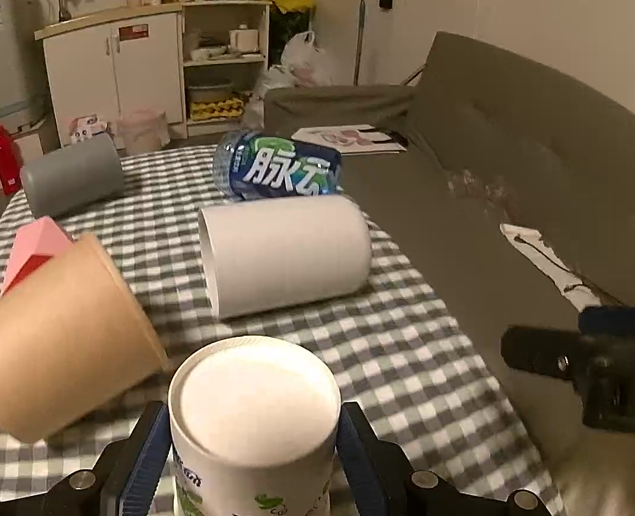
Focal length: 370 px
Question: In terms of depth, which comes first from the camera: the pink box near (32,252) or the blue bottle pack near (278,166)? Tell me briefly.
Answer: The pink box is nearer.

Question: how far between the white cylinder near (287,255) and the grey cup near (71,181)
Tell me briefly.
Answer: Around 24.2cm, point to point.

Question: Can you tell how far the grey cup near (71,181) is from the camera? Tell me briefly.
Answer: Roughly 28.8cm from the viewpoint.

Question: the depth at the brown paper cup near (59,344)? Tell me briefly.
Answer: Its depth is about 11.7cm.

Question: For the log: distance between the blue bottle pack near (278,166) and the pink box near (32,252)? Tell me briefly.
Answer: About 20.7cm, straight-line.

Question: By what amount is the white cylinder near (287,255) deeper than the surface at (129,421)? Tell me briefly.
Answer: It's 4.6cm farther away.

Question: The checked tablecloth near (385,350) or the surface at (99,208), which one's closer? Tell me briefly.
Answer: The checked tablecloth near (385,350) is closer.

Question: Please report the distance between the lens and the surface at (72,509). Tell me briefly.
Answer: 4.7cm from the camera.

